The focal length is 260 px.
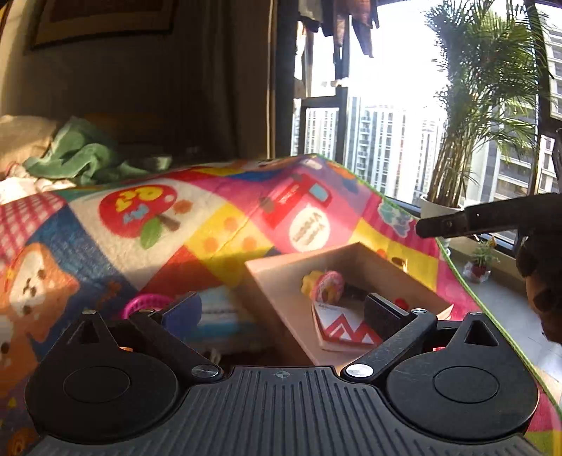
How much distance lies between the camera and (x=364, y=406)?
0.045m

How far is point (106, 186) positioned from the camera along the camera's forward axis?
43.0 cm

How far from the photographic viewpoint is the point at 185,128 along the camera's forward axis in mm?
875

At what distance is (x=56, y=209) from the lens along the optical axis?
0.313 meters

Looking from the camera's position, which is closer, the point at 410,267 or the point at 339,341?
the point at 339,341

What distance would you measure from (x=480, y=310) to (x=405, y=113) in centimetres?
231.2

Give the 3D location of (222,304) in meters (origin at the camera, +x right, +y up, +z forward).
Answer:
(-0.068, -0.086, 0.293)

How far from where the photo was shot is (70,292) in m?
0.288

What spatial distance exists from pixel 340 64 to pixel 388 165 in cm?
119.8

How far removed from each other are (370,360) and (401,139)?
2.626 metres

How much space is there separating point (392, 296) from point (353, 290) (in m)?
0.062

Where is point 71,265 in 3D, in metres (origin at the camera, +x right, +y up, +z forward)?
(-0.311, -0.051, 0.298)

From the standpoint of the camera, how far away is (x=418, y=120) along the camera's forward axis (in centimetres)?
200.6

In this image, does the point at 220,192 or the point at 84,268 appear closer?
the point at 84,268

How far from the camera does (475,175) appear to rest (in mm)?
1591

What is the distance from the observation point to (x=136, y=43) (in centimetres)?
78.8

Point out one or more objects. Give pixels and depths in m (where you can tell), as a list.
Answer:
- pink donut toy (328,286): 0.352 m
- pink ring-shaped toy (144,303)
- pale blue packet (224,312): 0.282 m
- red-and-white booklet (342,330): 0.314 m
- cardboard box (281,298)
- colourful play mat (218,224): 0.387 m

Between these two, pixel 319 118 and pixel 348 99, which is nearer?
pixel 348 99
